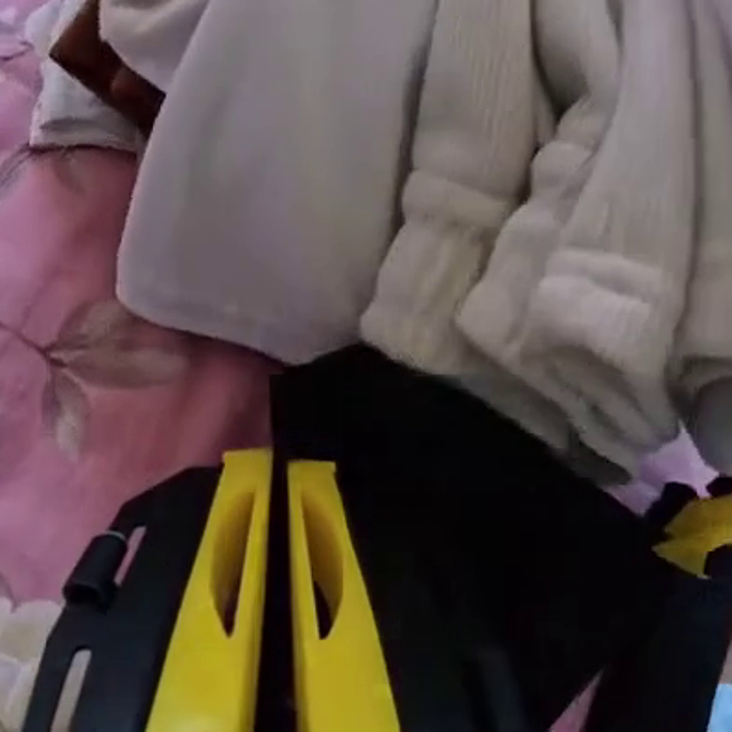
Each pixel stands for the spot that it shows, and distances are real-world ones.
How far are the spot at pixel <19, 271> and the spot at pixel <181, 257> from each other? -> Approximately 4.0 in.
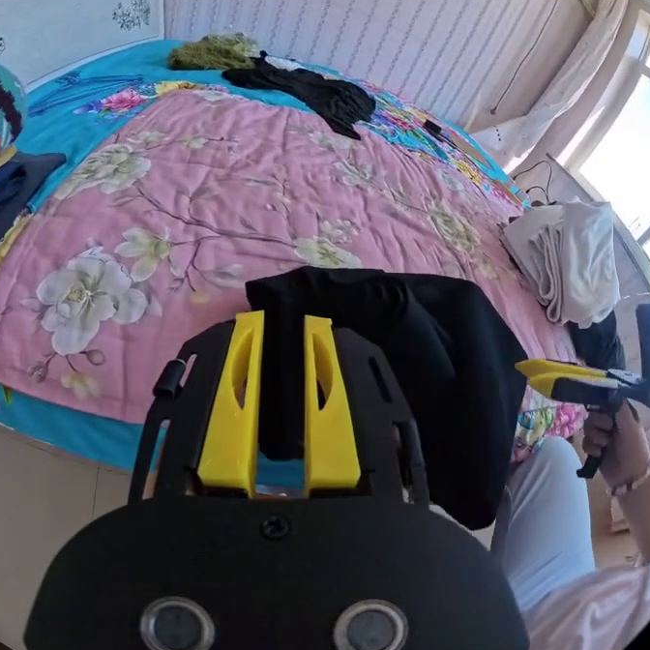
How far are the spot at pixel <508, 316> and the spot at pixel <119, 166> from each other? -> Approximately 34.4 in.
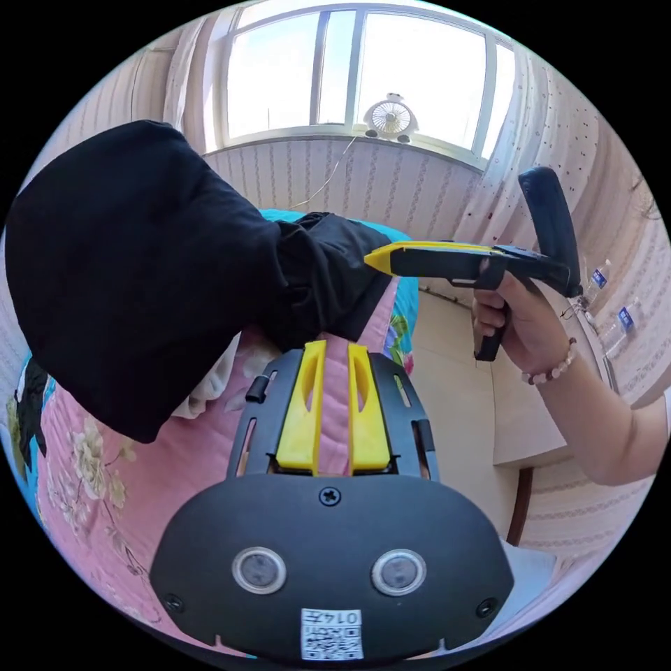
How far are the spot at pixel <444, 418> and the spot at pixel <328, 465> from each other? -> Approximately 39.7 in.
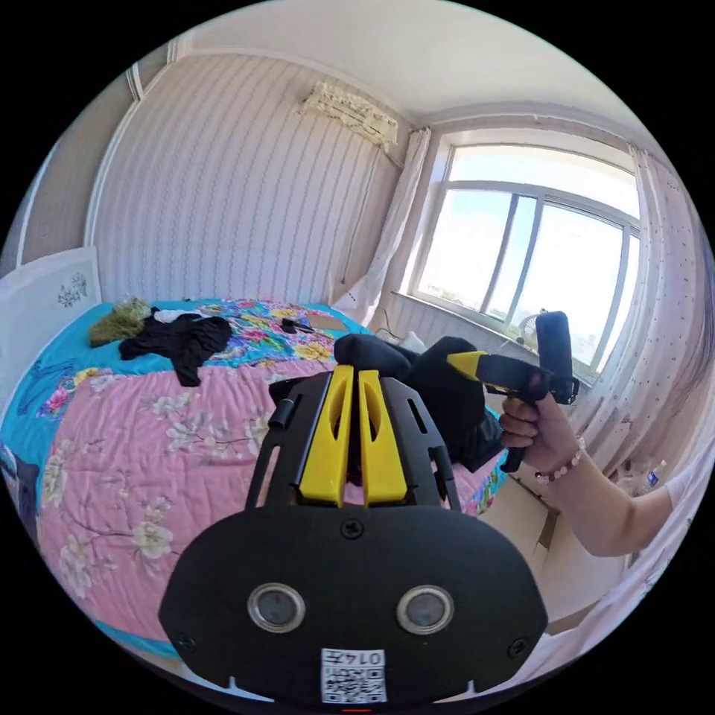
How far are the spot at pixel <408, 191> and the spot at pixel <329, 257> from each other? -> Approximately 44.1 in.
